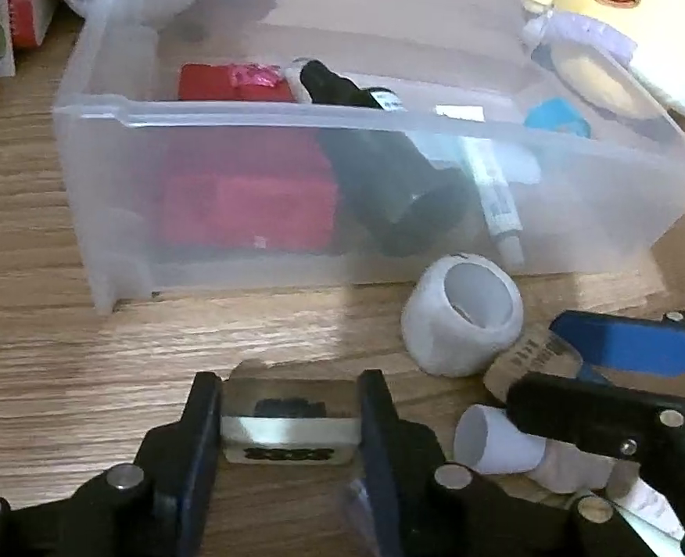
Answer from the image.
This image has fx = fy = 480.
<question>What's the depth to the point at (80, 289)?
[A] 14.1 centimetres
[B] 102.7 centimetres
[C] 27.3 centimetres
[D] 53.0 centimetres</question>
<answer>A</answer>
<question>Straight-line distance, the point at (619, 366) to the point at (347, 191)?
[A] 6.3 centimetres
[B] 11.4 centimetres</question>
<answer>B</answer>
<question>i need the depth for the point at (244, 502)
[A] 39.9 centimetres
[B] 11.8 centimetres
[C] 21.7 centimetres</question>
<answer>B</answer>
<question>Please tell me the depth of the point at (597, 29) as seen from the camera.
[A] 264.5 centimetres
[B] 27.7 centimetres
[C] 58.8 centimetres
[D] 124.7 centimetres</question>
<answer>B</answer>
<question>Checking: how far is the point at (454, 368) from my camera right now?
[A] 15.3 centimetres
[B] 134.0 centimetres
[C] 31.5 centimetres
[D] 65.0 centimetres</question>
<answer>A</answer>
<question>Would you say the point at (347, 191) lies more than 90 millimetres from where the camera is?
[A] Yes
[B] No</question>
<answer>A</answer>
